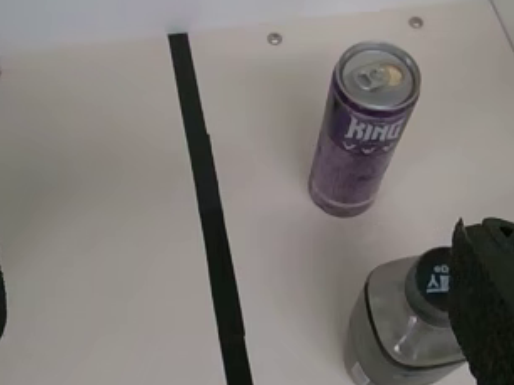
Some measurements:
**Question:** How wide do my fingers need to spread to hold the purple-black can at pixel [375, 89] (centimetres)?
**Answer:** Roughly 5.0 cm.

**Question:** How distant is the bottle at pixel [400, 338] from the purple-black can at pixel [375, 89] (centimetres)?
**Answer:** Roughly 15.3 cm.

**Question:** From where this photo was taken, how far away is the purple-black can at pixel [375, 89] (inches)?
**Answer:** Roughly 16.2 in.

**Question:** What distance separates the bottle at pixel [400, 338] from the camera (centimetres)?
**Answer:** Roughly 36.5 cm.

